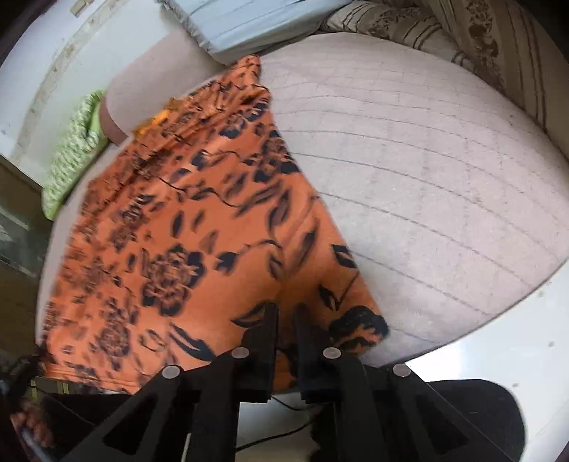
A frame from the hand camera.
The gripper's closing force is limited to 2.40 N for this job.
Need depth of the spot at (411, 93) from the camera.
18.0 cm
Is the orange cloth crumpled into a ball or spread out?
It is mostly spread out, with some creases and a bunched-up far end.
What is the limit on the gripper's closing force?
2.40 N
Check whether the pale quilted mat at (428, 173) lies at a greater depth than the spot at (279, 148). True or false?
false
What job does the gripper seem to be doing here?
It seems to be handling the orange cloth, perhaps to fold or straighten it, though the photo alone doesn't make that certain.
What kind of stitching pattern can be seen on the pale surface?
It has a quilted pattern of curved, crisscrossing lines.
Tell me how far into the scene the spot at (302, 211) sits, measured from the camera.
15.7 cm
